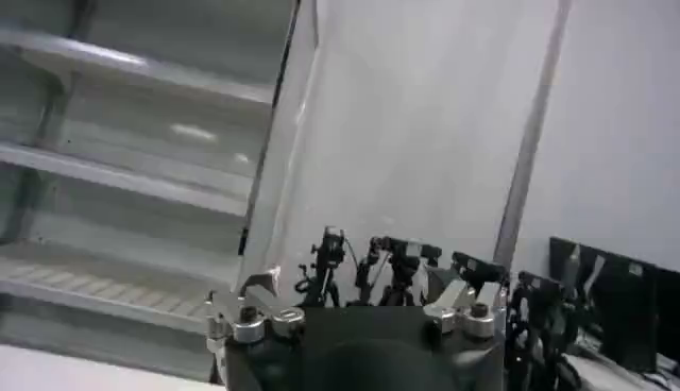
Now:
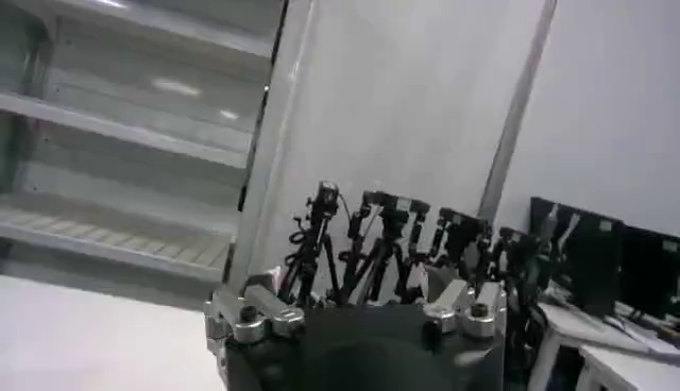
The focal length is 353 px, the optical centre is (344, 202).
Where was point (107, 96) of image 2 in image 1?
[116, 145]
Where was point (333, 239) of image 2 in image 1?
[339, 288]
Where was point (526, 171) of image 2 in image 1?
[542, 211]
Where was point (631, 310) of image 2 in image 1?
[674, 364]
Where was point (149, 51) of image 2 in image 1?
[158, 102]
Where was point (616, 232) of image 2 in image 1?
[649, 275]
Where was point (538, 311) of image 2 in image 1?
[567, 368]
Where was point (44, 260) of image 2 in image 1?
[42, 313]
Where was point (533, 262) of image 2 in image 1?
[558, 311]
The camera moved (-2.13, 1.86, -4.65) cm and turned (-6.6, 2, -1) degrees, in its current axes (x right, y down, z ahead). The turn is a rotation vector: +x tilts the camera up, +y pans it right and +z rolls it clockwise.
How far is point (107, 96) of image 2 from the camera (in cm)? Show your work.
In image 1: (116, 145)
Lens distortion: small
Corrected for the turn = (116, 145) rotated by (6.6, -2, 1) degrees = (93, 96)
Shift in x = 93 - 107 = -14 px
Pixels from centre = 93 - 344 = -251 px
Depth = (focal length × move right - pixels from centre × move ahead) / shift = (353 × (-2.13) - (-251) × (-4.65)) / (-14) = (-751.89 - 1167.15) / (-14) = -1919.04 / (-14) = 137.1 cm
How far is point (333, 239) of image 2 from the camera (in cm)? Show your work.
In image 1: (339, 288)
Lens distortion: small
Corrected for the turn = (339, 288) rotated by (6.6, -2, 1) degrees = (326, 246)
Shift in x = 326 - 333 = -7 px, too small to triangulate
Depth by eye ≈ 164.6 cm
